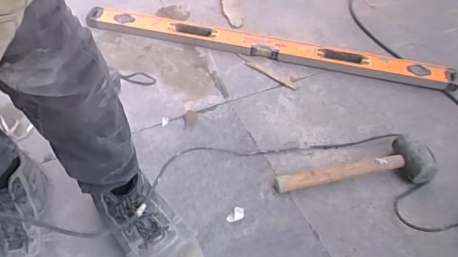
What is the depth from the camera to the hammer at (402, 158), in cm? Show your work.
Opposite edges: (275, 178), (437, 167)
True size parallel to the image plane ≈ 33.4 cm
Size in pixels = √((437 - 275)² + (178 - 167)²) = 162 px
Focal length ≈ 400 px
Distance from the camera = focal length · true size / size in pixels = 400 · 33.4 / 162 = 82.5 cm
